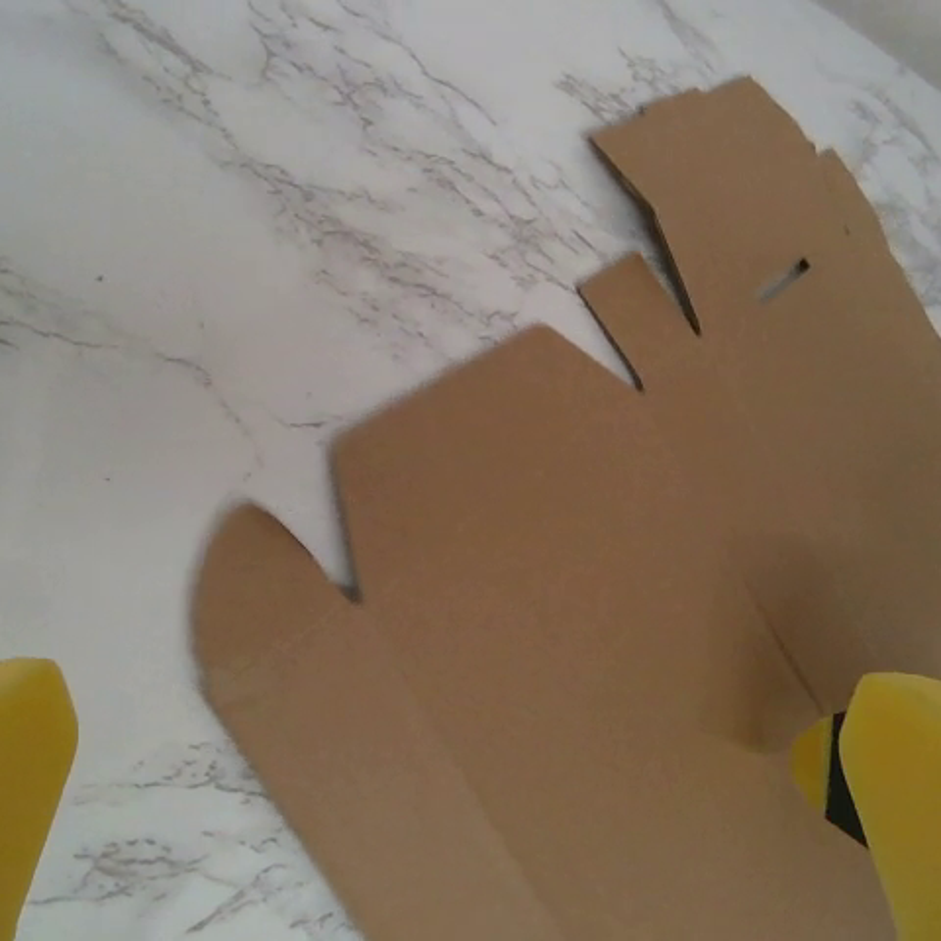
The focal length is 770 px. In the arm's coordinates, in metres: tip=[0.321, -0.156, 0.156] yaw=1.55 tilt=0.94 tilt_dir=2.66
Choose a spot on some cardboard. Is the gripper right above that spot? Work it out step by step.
Cardboard: at (622, 587)
Going straight down, the gripper lands at: (193, 697)
Gap right in the picture ≈ 0.159 m
Gap up in the picture ≈ 0.043 m
Picture right, in the arm's axes = (cos(yaw), sin(yaw)) = (cos(1.55), sin(1.55)) = (0.021, 1.000)
Picture up, in the arm's axes = (-sin(yaw), cos(yaw)) = (-1.000, 0.021)
Move = gap right × picture right + gap up × picture up = 0.159 × (0.021, 1.000) + 0.043 × (-1.000, 0.021) = (-0.040, 0.160) m
Goal = tip + move = (0.321, -0.156) + (-0.040, 0.160) = (0.281, 0.004) m
Distance to move = √((-0.040)² + 0.160²) = 0.165 m
Lined up (within 0.02 m)? 0.165 ≥ 0.02, so no
